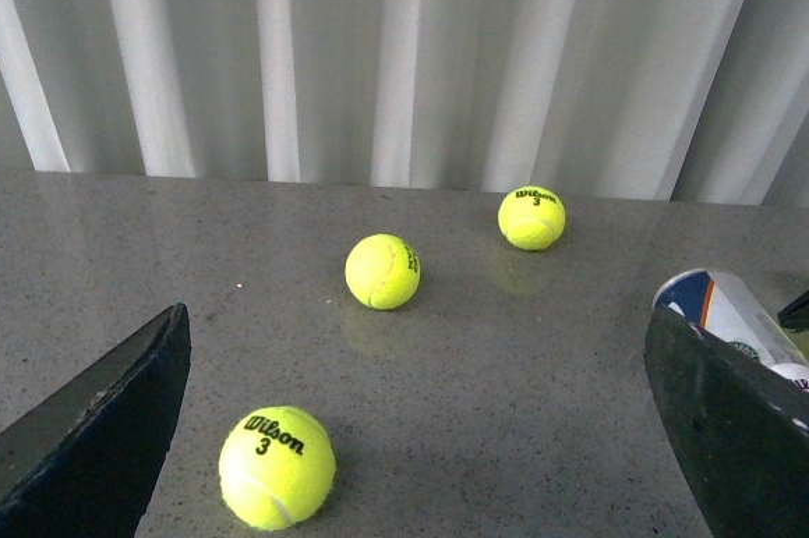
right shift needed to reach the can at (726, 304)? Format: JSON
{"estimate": true}

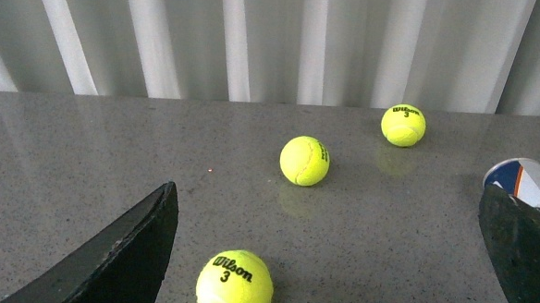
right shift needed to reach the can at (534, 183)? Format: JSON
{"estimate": true}

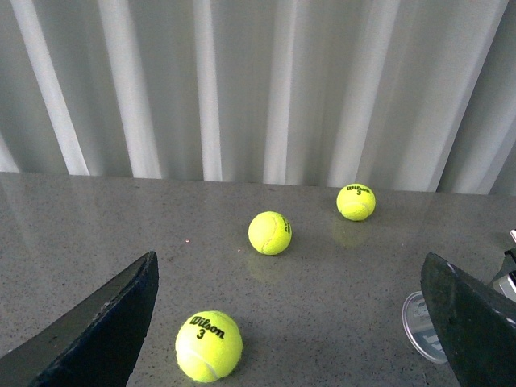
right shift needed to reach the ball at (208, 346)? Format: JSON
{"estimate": false}

